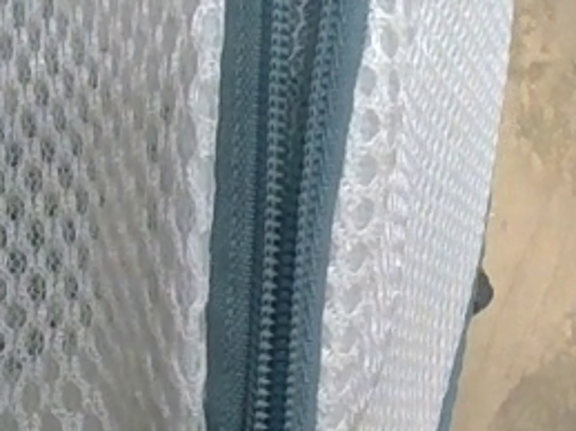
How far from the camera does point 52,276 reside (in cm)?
10.5

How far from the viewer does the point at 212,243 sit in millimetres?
97

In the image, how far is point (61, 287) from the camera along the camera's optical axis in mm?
105

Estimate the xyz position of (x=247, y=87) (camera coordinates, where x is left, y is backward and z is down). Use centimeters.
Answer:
(0.4, -9.7, -1.2)

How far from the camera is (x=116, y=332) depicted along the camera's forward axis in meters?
0.102

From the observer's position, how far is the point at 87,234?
0.339 ft

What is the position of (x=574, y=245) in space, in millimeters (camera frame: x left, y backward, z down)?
(-142, -469, 15)

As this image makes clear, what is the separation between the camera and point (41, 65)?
0.349 feet

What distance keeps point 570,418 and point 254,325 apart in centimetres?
40.8

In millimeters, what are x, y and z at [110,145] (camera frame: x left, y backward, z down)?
(18, -102, -7)

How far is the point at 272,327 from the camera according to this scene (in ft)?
0.317

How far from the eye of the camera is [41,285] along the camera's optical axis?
10.6cm

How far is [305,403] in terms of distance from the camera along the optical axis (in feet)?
0.323

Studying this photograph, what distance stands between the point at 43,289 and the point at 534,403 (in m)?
0.377
